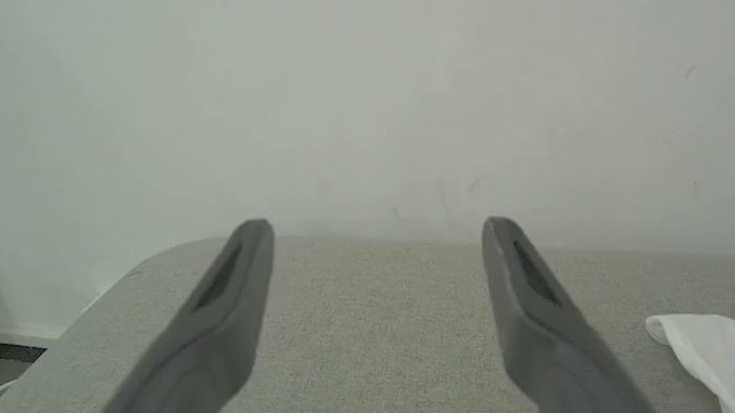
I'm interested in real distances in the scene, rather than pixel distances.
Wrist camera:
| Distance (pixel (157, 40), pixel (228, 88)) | 91 millimetres |
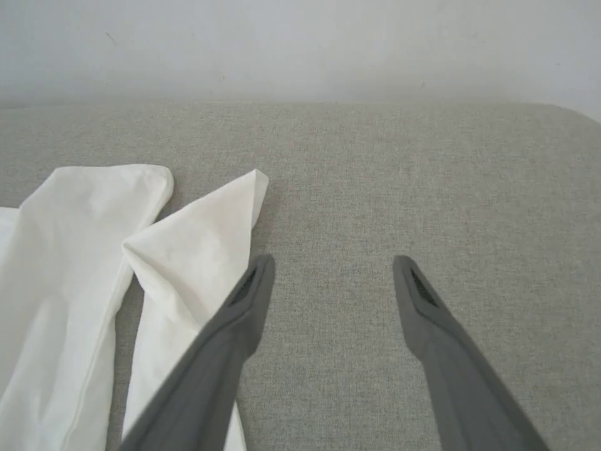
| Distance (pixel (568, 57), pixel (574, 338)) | 347 millimetres |
